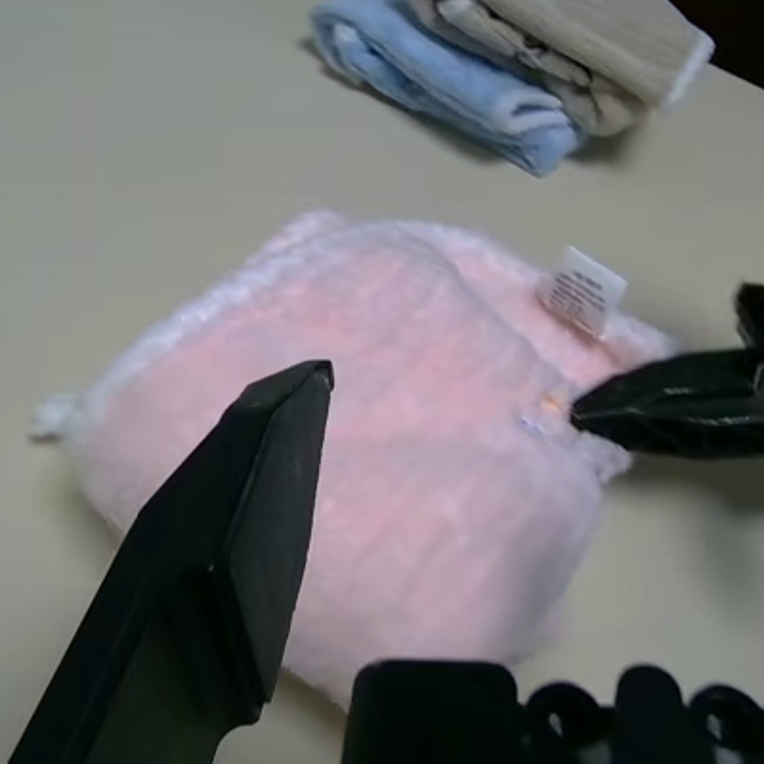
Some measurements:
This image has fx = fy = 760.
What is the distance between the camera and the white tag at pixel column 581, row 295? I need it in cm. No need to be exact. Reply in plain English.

From the lens, the white tag at pixel column 581, row 295 is about 27 centimetres away.

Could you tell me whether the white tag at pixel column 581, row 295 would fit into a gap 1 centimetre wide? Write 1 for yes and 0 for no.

0

